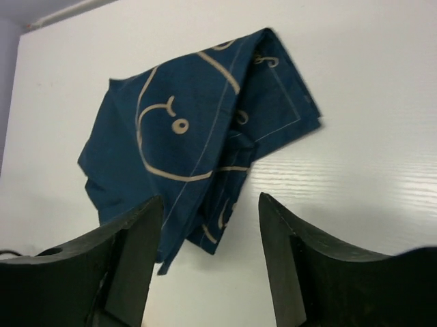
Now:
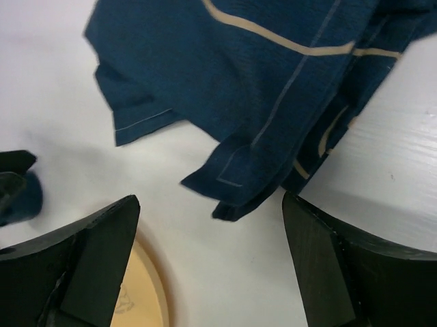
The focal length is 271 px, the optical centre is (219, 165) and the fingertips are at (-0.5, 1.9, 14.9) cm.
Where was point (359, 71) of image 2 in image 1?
[230, 178]
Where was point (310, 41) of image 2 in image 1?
[189, 173]
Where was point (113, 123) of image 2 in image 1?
[99, 218]
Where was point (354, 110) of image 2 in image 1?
[232, 200]
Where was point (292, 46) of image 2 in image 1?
[179, 178]
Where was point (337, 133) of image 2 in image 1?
[226, 214]
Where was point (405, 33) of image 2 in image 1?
[245, 159]
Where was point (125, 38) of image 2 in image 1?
[104, 165]
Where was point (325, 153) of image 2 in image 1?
[223, 226]
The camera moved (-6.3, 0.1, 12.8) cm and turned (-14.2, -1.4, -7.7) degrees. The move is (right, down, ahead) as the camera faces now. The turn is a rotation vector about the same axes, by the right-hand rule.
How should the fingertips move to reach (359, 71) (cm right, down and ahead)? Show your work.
Same point in image 1: (230, 178)
Lens distortion: small
With the camera's turn undone = (230, 178) rotated by (14.2, 1.4, 7.7) degrees = (240, 112)
Shift in x = 240 - 359 = -119 px
Pixels from centre = 240 - 219 = 21 px
Depth = (focal length * move right - pixels from centre * move ahead) / shift = (271 * (-6.3) - 21 * 12.8) / (-119) = (-1707.3 - 268.8) / (-119) = -1976.1 / (-119) = 16.6 cm
Right of the camera = (x - centre x) * depth / focal length = (359 - 219) * 16.6 / 271 = 8.6 cm
Down from the camera = (y - centre y) * depth / focal length = (71 - 165) * 16.6 / 271 = -5.8 cm
From the fingertips = (right, down, depth) - fingertips = (8.6, -5.8, 16.6) - (-0.5, 1.9, 14.9) = (9.1, -7.7, 1.7) cm
Between the fingers? no
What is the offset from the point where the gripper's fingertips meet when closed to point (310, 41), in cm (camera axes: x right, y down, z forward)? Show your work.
Same point in image 1: (189, 173)
Lens distortion: small
With the camera's turn undone = (189, 173) rotated by (14.2, 1.4, 7.7) degrees = (199, 101)
Shift in x = 199 - 310 = -111 px
Pixels from centre = 199 - 219 = -20 px
Depth = (focal length * move right - pixels from centre * move ahead) / shift = (271 * (-6.3) - (-20) * 12.8) / (-111) = (-1707.3 - (-256)) / (-111) = -1451.3 / (-111) = 13.1 cm
Right of the camera = (x - centre x) * depth / focal length = (310 - 219) * 13.1 / 271 = 4.4 cm
Down from the camera = (y - centre y) * depth / focal length = (41 - 165) * 13.1 / 271 = -6.0 cm
From the fingertips = (right, down, depth) - fingertips = (4.4, -6.0, 13.1) - (-0.5, 1.9, 14.9) = (4.9, -7.9, -1.8) cm
Between the fingers? no
